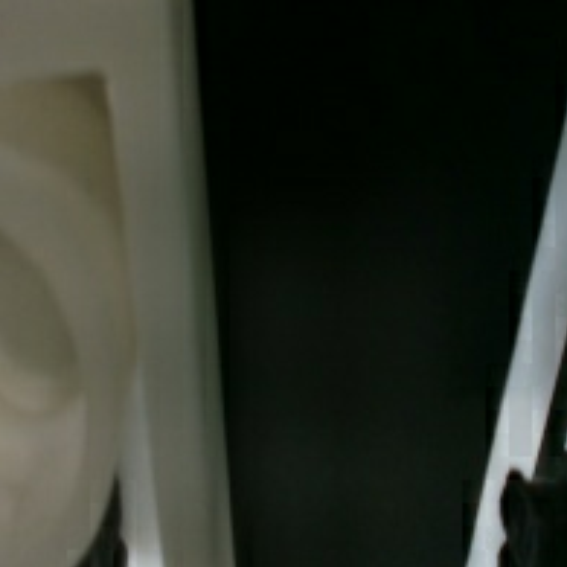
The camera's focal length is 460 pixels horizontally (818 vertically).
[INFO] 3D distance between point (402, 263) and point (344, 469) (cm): 2.9
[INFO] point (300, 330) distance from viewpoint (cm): 9.1
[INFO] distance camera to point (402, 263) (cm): 9.1
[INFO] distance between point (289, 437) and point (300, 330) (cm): 1.2
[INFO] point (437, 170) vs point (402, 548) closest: point (437, 170)
